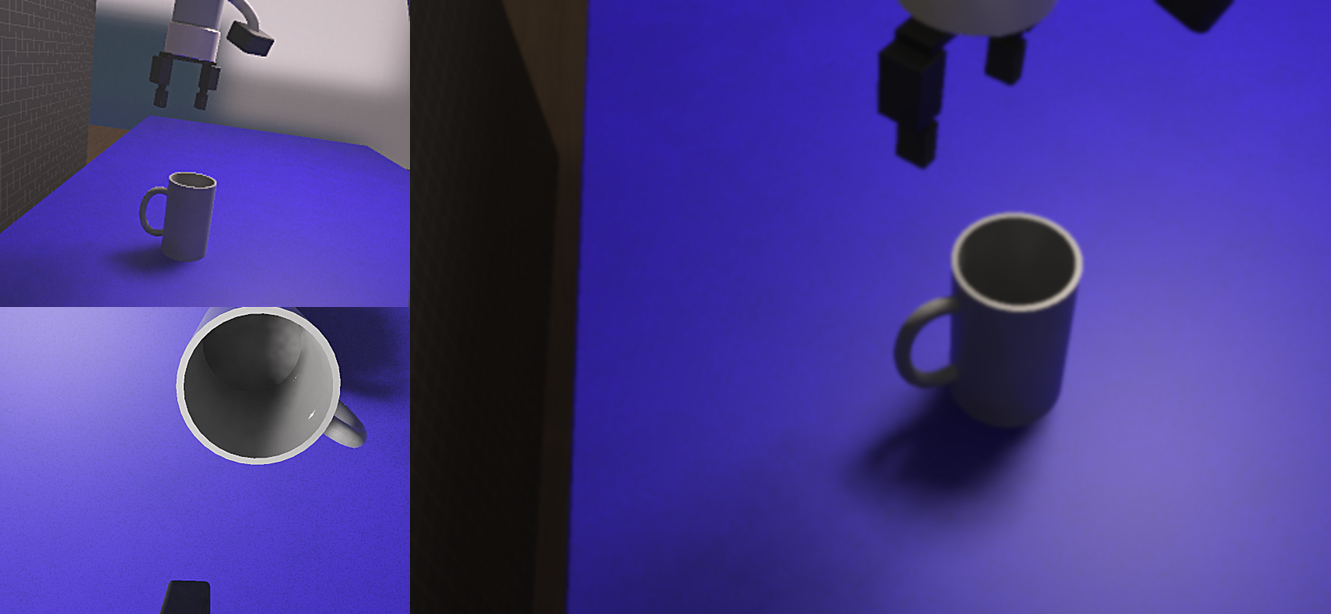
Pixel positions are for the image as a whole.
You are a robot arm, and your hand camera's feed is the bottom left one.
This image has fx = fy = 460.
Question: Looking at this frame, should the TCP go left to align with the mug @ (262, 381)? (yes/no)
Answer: yes

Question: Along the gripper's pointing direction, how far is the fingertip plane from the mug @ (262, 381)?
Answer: 0.203 meters

